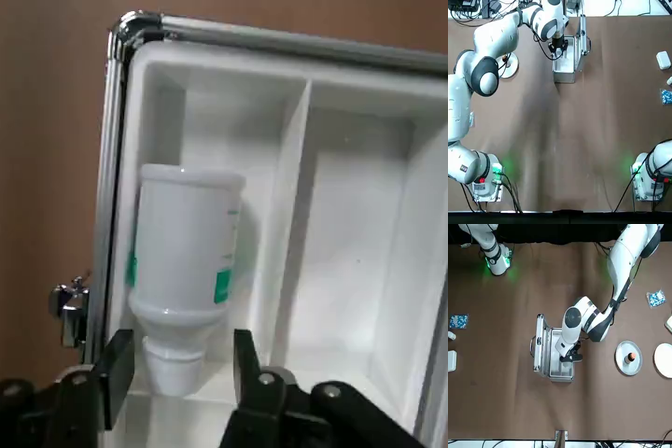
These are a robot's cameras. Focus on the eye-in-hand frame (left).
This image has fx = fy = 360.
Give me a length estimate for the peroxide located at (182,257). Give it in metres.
0.098
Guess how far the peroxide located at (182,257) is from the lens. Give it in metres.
0.143
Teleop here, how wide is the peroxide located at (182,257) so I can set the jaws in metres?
0.043
